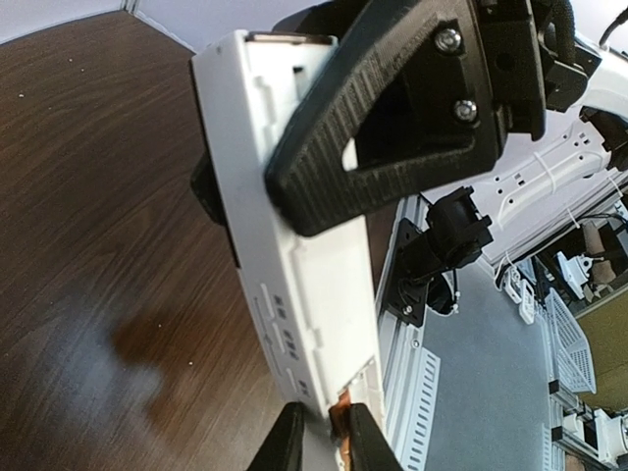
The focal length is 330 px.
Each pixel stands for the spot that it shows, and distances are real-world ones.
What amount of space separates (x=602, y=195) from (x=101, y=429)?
800 millimetres

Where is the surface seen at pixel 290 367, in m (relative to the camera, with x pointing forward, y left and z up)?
(0.082, 0.008, -0.032)

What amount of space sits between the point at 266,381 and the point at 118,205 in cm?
22.8

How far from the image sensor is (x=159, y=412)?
0.717ft

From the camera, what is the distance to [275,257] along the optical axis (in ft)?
0.216

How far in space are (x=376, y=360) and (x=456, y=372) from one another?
1.313 ft

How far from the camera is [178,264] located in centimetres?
29.9

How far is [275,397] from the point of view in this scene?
28.0 centimetres

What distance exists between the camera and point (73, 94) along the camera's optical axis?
0.320 metres

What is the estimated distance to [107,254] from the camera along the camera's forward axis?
0.857 ft

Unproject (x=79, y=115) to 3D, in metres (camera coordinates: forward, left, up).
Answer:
(0.313, 0.302, 0.162)

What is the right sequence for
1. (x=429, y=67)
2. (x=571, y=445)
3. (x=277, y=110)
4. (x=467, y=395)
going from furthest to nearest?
(x=571, y=445) > (x=467, y=395) > (x=429, y=67) > (x=277, y=110)

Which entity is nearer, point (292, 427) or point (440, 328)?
point (292, 427)

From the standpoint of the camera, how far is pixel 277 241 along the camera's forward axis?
2.49 inches

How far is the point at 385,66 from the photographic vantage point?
0.204 feet

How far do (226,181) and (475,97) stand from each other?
71mm

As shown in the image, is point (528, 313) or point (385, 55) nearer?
point (385, 55)
